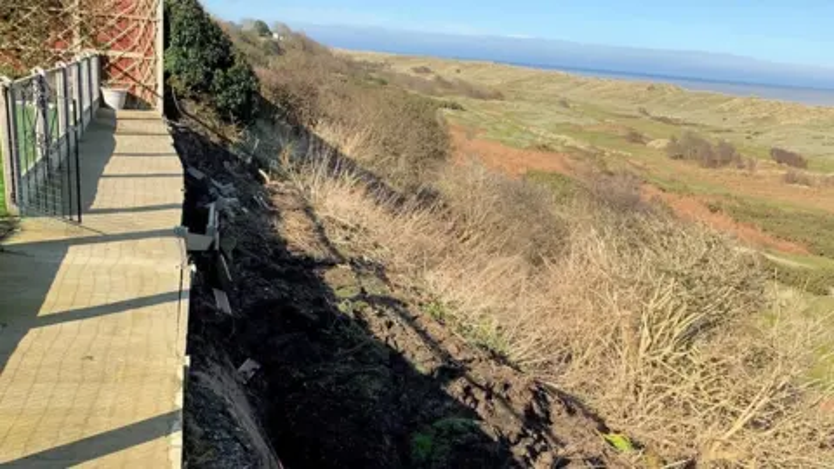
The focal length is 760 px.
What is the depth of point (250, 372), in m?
6.715
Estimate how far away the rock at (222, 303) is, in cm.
726.6
